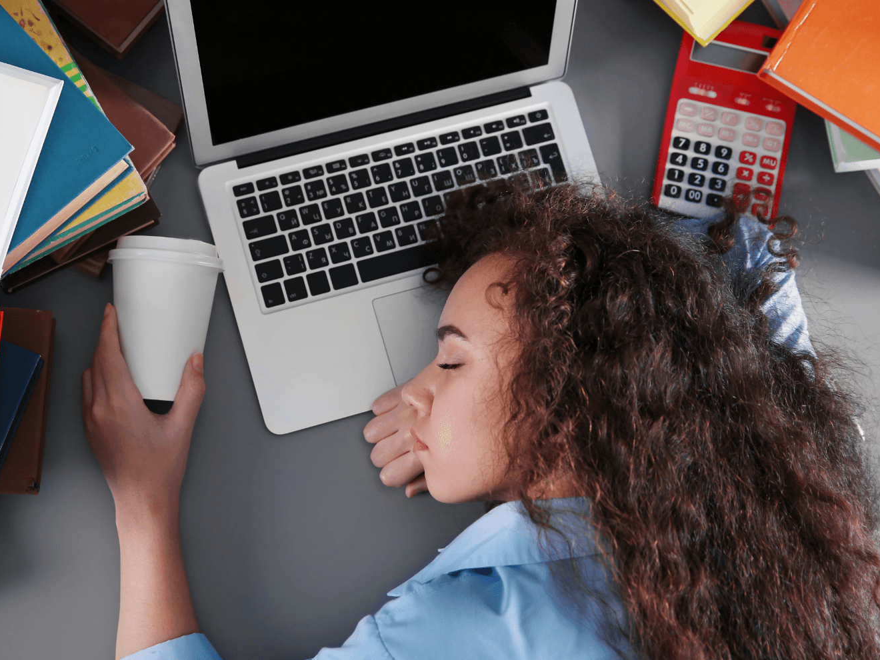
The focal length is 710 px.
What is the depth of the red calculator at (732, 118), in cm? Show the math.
Endpoints: (741, 20), (706, 217)
Real size ≈ 22.9 cm
Size in the image = √((741 − 706)² + (217 − 20)²) = 200 px
Depth = focal length × real size ÷ size in the image = 710 × 22.9 ÷ 200 = 81.3 cm
